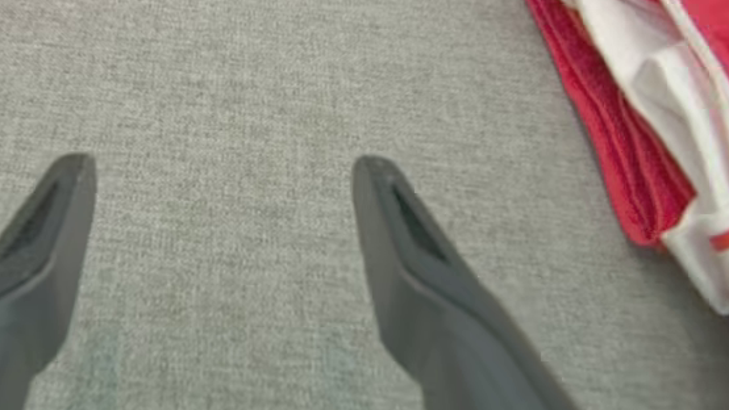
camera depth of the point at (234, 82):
172 millimeters.
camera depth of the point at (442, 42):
202 millimeters.
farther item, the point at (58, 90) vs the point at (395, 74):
The point at (395, 74).
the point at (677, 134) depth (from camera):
177 millimeters.
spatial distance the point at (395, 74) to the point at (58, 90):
95 millimeters.
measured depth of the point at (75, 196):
89 millimeters.
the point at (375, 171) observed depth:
101 millimeters.
